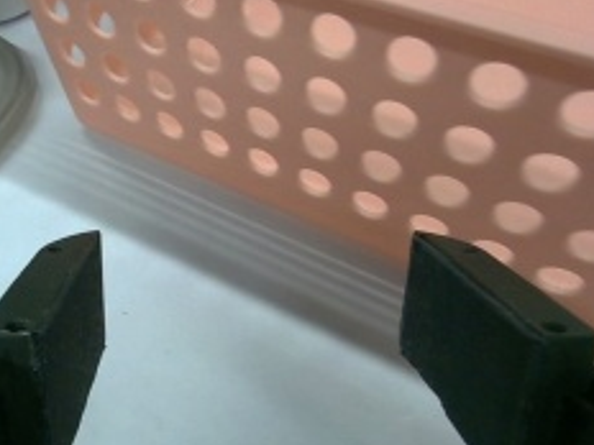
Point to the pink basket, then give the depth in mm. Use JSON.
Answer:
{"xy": [482, 93], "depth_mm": 104}

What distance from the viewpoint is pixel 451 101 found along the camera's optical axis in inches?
4.25

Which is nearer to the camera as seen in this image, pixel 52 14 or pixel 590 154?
pixel 590 154

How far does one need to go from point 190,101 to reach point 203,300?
0.176ft

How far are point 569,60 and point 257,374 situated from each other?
9.5 cm

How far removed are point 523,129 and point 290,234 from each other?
75mm

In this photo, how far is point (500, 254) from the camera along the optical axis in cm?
13.6

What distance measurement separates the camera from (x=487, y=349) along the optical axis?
0.081 meters

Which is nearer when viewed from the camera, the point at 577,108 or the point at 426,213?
the point at 577,108

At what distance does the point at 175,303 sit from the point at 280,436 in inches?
1.76

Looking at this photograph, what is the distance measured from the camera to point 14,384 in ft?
0.206

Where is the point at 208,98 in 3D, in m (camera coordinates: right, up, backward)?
(-0.022, 0.031, -0.139)

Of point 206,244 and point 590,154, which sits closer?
point 590,154

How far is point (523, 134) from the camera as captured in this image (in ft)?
0.351

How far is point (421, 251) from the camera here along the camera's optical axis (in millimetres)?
98

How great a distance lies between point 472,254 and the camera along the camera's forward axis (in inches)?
3.70

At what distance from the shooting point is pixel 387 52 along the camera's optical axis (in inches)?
4.12

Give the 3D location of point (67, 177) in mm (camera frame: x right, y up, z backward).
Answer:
(-74, 15, -171)
